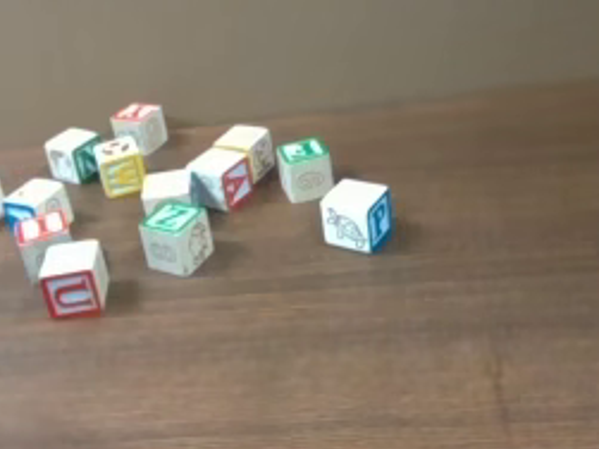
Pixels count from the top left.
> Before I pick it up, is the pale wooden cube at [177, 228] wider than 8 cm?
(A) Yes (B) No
(B)
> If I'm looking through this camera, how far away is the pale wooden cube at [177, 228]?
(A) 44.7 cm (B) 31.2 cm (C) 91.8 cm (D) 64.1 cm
(A)
